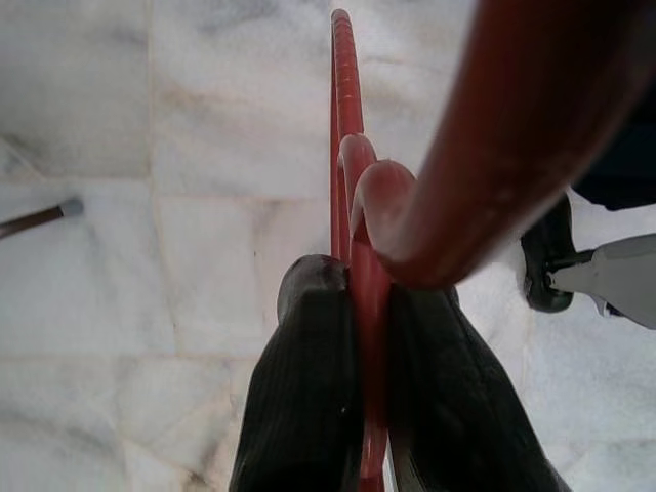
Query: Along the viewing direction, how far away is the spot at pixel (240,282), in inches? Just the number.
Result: 26.1
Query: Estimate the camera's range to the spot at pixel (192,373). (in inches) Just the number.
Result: 27.1
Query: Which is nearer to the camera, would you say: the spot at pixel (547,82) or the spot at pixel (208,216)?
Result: spot at pixel (547,82)
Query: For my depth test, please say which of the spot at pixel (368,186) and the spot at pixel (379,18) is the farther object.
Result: spot at pixel (379,18)
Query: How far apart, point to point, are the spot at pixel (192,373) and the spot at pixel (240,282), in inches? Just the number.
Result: 7.0
